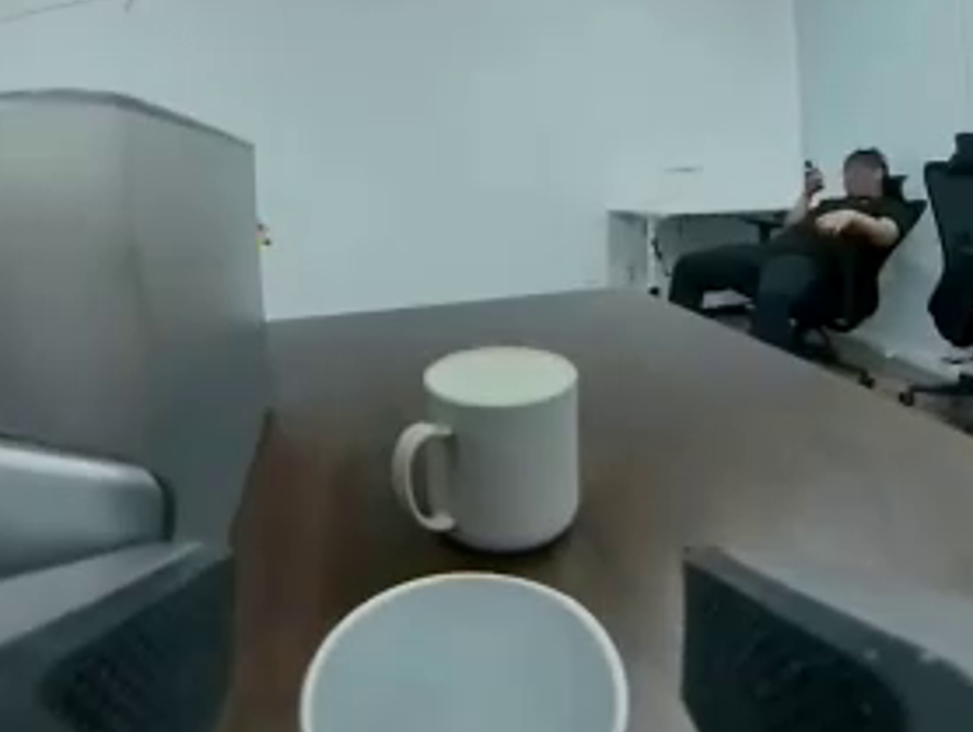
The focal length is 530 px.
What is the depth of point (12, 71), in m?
2.321
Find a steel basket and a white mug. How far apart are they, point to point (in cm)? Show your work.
Steel basket: pixel (8, 271), depth ≈ 15.0 cm
White mug: pixel (495, 443), depth ≈ 25.5 cm
Difference across the image ≈ 19.2 cm
Depth difference = 25.5 - 15.0 = 10.5 cm
Distance = sqrt(difference across the image^2 + depth difference^2) = sqrt(19.2^2 + 10.5^2) = 21.9 cm
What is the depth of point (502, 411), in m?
0.251
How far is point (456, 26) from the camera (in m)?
2.692
